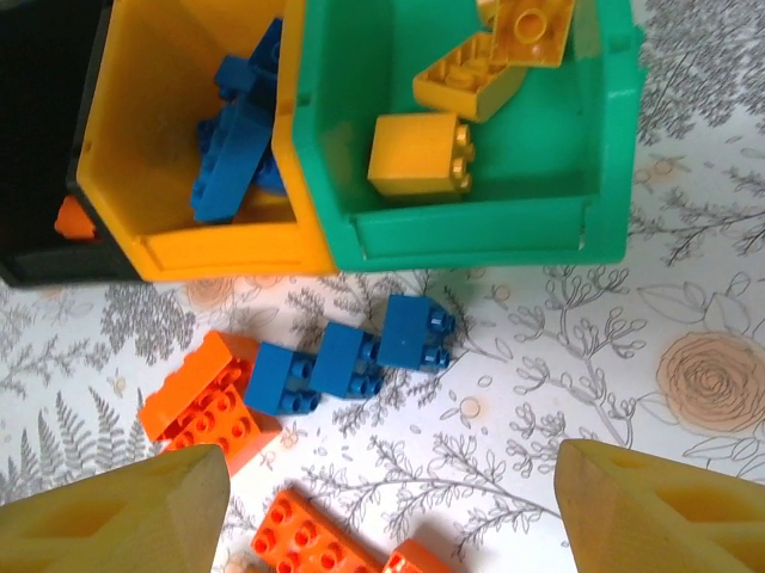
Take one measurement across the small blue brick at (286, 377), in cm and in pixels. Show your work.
Physical span ~ 3.0 cm
Edge pixels: (277, 415), (294, 351)
Span in pixels = sqrt((294 - 277)**2 + (415 - 351)**2) = 66 px
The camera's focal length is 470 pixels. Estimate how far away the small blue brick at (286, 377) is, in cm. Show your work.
Distance = focal length * physical span / span in pixels = 470 * 3.0 / 66 = 21.4 cm
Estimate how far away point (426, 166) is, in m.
0.206
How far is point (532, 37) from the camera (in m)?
0.202
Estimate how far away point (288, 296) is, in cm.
26.1
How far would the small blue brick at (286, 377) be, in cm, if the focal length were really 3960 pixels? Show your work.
Distance = focal length * physical span / span in pixels = 3960 * 3.0 / 66 = 180.0 cm
